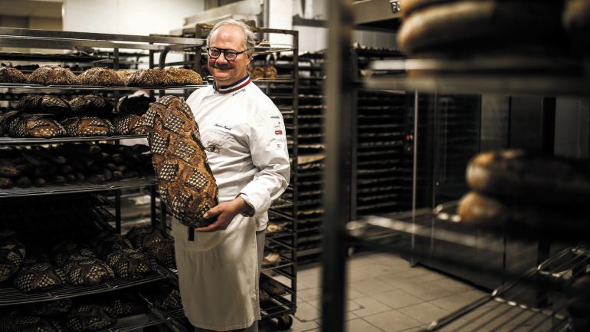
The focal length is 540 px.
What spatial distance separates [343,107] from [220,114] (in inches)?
57.0

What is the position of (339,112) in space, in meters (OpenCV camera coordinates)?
(0.09, -0.10, 1.05)

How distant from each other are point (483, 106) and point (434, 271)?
1514 mm

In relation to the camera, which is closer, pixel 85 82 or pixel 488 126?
pixel 85 82

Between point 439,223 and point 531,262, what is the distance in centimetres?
215

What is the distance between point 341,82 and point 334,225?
282 millimetres

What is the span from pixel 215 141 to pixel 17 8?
573 centimetres

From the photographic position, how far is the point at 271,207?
3.52m

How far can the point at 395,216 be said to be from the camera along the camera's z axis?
1303 mm

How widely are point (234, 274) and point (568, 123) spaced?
8.33ft

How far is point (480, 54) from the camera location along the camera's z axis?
3.02 feet

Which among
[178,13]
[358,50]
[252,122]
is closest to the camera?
[252,122]

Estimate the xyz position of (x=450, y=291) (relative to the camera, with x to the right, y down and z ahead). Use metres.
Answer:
(1.20, 0.97, 4.18)

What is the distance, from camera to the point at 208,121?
2447mm

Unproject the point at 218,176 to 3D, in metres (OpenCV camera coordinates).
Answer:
(-0.34, 0.05, 2.38)

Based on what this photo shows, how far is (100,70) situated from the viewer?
2717 mm

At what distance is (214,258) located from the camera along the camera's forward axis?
237 cm

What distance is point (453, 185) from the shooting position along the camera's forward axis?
425cm

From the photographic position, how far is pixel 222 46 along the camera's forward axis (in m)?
2.44

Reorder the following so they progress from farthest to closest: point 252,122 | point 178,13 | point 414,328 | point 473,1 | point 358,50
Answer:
point 178,13, point 358,50, point 414,328, point 252,122, point 473,1

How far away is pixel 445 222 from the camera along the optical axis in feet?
5.98

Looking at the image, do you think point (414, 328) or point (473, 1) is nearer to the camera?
point (473, 1)

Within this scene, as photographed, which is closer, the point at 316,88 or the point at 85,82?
the point at 85,82
